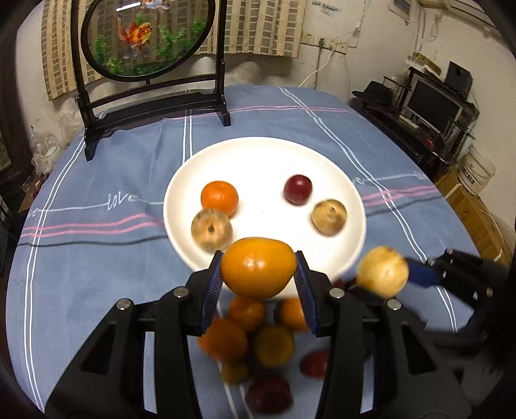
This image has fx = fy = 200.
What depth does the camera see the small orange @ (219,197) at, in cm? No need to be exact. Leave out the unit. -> 22
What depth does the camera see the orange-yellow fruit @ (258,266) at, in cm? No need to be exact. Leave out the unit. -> 9
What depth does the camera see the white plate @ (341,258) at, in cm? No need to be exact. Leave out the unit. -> 20
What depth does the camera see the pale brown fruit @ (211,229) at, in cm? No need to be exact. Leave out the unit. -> 20
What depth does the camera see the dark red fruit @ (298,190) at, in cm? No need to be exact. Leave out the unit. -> 25
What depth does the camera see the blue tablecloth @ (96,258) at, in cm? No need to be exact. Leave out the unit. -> 18
